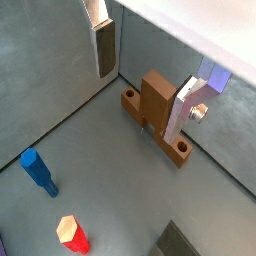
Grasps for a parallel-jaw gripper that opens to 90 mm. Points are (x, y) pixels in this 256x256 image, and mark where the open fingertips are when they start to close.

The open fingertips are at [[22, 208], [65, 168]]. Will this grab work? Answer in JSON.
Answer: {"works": false, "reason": "slips"}

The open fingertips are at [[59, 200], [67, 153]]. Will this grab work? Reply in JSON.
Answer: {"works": false, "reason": "misses"}

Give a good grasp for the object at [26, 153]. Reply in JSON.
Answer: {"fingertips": [[24, 184], [50, 157]]}

